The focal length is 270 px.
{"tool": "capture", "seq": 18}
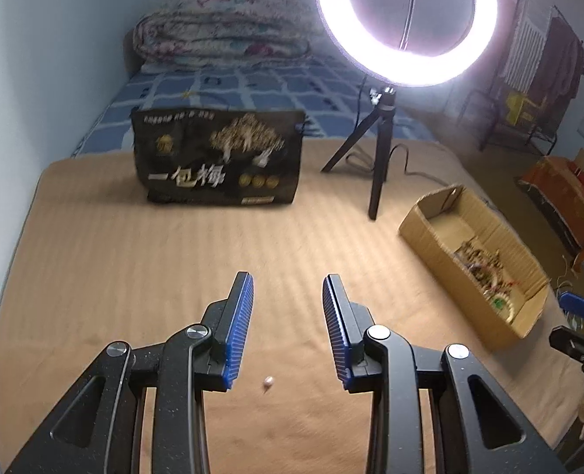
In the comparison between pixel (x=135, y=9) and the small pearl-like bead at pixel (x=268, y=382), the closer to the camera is the small pearl-like bead at pixel (x=268, y=382).
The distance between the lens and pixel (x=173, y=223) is 35.8 cm.
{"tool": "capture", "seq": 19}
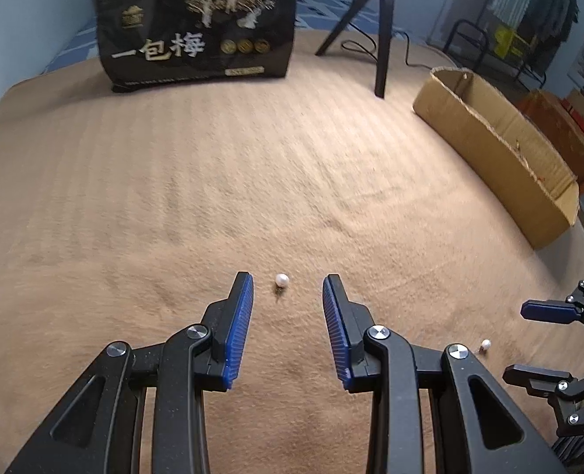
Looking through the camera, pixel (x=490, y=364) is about 16.3 cm away.
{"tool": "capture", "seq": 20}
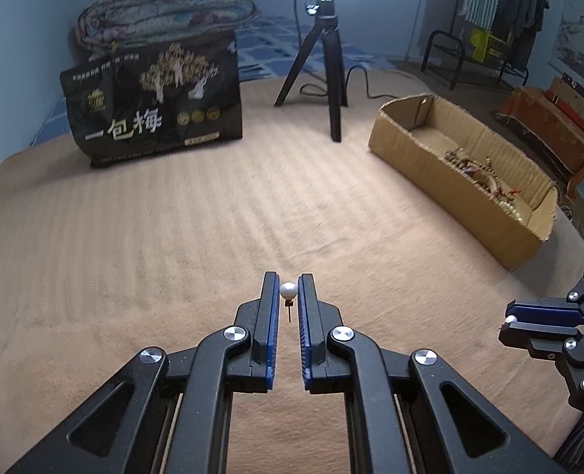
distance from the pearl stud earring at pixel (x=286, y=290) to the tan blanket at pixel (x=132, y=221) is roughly 21.5 cm
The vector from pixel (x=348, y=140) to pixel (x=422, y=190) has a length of 12.7 cm.
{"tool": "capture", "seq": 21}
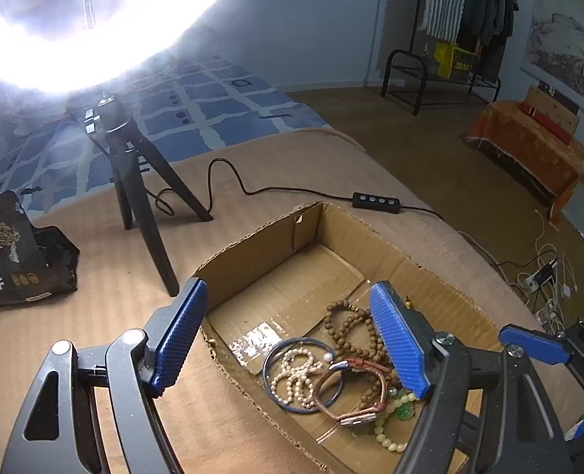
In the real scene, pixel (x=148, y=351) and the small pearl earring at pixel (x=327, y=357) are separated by 18.8 cm, point to point.
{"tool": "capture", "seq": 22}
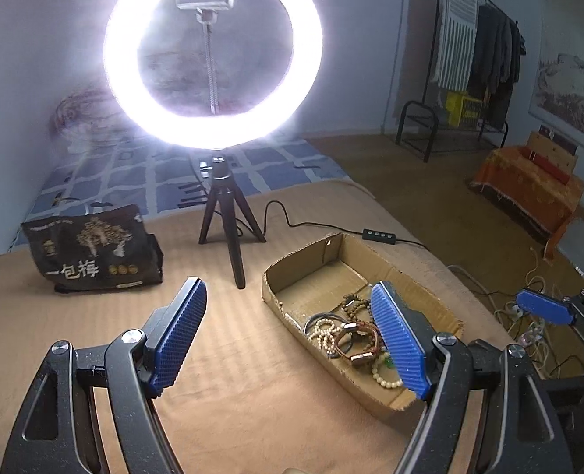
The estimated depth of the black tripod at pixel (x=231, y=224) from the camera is 39.6 cm.
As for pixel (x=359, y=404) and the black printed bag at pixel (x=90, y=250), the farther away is the black printed bag at pixel (x=90, y=250).
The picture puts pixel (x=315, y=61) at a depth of 27.6 cm.
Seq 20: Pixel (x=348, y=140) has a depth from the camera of 36.0 cm.
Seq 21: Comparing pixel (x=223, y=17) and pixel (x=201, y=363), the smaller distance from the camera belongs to pixel (x=201, y=363).
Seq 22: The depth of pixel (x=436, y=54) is 133.2 cm.
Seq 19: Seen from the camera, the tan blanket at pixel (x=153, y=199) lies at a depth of 18.9 cm.
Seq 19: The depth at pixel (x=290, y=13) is 22.8 cm.
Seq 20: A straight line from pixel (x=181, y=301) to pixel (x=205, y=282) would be 2.6 cm long.
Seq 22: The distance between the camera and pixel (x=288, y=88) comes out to 29.5 cm.
